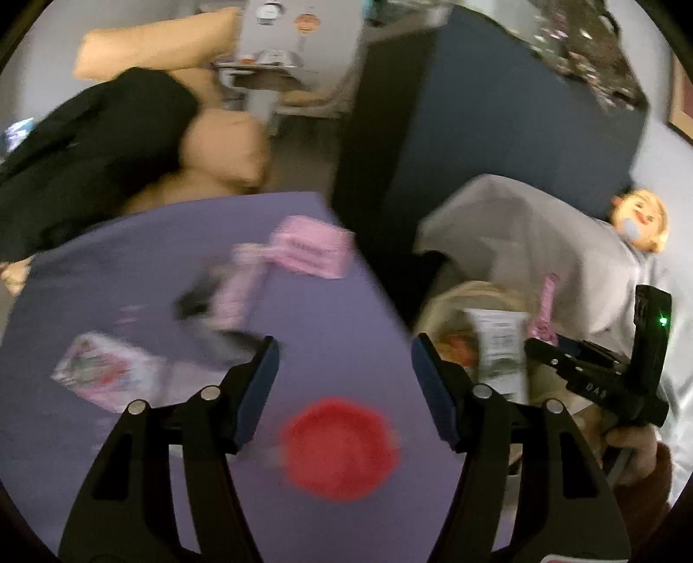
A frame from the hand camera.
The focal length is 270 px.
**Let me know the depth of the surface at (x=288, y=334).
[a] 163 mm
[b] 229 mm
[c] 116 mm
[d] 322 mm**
b

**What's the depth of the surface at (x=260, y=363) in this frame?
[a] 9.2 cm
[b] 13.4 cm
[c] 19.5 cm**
a

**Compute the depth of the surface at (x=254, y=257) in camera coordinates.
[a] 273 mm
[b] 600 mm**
a

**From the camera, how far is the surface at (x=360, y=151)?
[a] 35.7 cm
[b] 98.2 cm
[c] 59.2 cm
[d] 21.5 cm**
c

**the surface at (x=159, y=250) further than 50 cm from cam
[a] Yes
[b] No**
b

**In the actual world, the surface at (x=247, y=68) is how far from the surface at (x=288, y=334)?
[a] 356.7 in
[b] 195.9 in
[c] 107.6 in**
c

